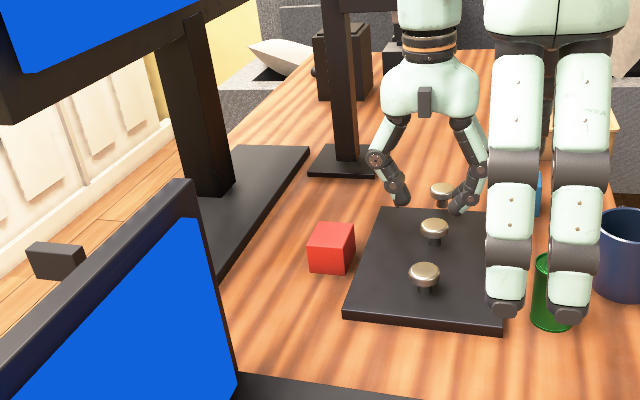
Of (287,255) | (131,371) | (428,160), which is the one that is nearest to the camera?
(131,371)

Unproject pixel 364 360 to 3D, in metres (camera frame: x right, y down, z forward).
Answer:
(0.047, 0.170, 0.602)

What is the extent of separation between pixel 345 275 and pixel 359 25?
742 millimetres

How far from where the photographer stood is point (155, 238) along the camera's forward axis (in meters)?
0.430

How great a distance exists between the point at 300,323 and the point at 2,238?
223.7cm

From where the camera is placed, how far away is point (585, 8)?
252mm

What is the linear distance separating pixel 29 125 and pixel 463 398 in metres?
2.500

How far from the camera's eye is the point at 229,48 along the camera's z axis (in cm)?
334.5

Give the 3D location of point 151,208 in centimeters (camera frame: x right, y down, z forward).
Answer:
(-13.0, 0.7, 43.8)

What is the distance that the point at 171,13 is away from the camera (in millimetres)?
758

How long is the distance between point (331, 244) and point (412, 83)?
22.5 centimetres

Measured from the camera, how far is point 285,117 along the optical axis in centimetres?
126.2

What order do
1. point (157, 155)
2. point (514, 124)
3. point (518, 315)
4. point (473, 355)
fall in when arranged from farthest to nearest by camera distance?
point (157, 155)
point (518, 315)
point (473, 355)
point (514, 124)

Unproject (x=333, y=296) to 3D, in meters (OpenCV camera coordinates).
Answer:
(0.017, 0.119, 0.700)

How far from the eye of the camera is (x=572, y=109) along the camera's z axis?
0.266 m

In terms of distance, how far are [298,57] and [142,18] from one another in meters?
1.769

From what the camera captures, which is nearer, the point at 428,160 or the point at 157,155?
the point at 428,160

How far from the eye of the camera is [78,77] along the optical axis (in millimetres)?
598

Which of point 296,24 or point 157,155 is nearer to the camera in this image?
point 296,24

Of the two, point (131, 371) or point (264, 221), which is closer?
point (131, 371)

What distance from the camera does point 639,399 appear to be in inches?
20.62

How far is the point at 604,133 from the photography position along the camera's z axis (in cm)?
26.1

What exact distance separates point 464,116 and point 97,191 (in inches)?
105.95
